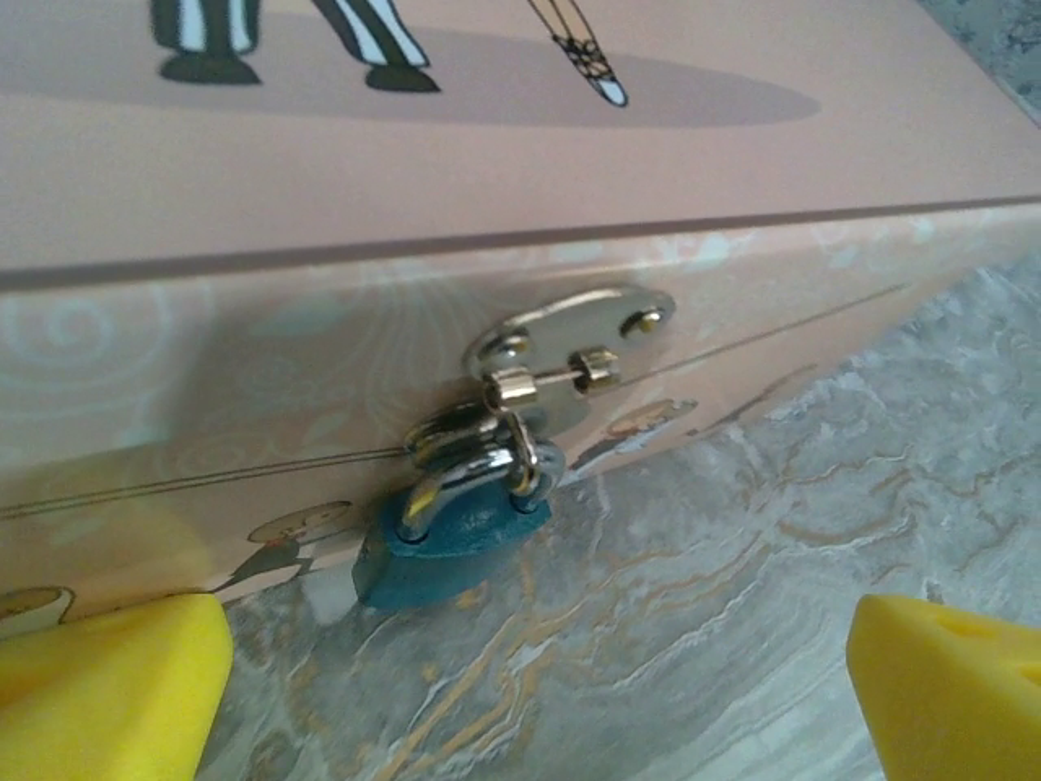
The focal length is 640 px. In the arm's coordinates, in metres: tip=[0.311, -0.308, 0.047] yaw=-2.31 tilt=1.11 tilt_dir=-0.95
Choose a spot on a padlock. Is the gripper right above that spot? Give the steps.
Padlock: pixel (446, 547)
Where the gripper would land: (476, 670)
Offset right in the image ≈ -0.017 m
Offset up in the image ≈ 0.008 m
Image right, in the arm's axes = (cos(yaw), sin(yaw)) = (cos(-2.31), sin(-2.31)) = (-0.674, -0.739)
Image up, in the arm's axes = (-sin(yaw), cos(yaw)) = (0.739, -0.674)
Move = offset right · image right + offset up · image up = -0.017 · (-0.674, -0.739) + 0.008 · (0.739, -0.674) = (0.017, 0.007) m
Target = tip + move = (0.311, -0.308) + (0.017, 0.007) = (0.328, -0.301) m
Distance to move = √(0.017² + 0.007²) = 0.018 m
Lined up (within 0.02 m)? 0.018 < 0.02, so yes
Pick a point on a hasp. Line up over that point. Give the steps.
Hasp: pixel (568, 335)
Where the gripper would land: (476, 670)
Offset right in the image ≈ -0.015 m (as if seen from straight overhead; perspective puts the point's pixel right of the landing spot)
Offset up in the image ≈ 0.018 m
Image right, in the arm's axes = (cos(yaw), sin(yaw)) = (cos(-2.31), sin(-2.31)) = (-0.674, -0.739)
Image up, in the arm's axes = (-sin(yaw), cos(yaw)) = (0.739, -0.674)
Move = offset right · image right + offset up · image up = -0.015 · (-0.674, -0.739) + 0.018 · (0.739, -0.674) = (0.023, -0.001) m
Target = tip + move = (0.311, -0.308) + (0.023, -0.001) = (0.334, -0.309) m
Distance to move = √(0.023² + (-0.001)²) = 0.023 m
Lined up already (within 0.02 m)? 0.023 ≥ 0.02, so no
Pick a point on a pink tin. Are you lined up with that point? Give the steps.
Pink tin: pixel (487, 178)
Where the gripper would land: (476, 670)
Offset right in the image ≈ -0.028 m
Offset up in the image ≈ 0.022 m
Image right, in the arm's axes = (cos(yaw), sin(yaw)) = (cos(-2.31), sin(-2.31)) = (-0.674, -0.739)
Image up, in the arm's axes = (-sin(yaw), cos(yaw)) = (0.739, -0.674)
Move = offset right · image right + offset up · image up = -0.028 · (-0.674, -0.739) + 0.022 · (0.739, -0.674) = (0.035, 0.006) m
Target = tip + move = (0.311, -0.308) + (0.035, 0.006) = (0.346, -0.302) m
Distance to move = √(0.035² + 0.006²) = 0.036 m
Lined up (within 0.02 m)? 0.036 ≥ 0.02, so no
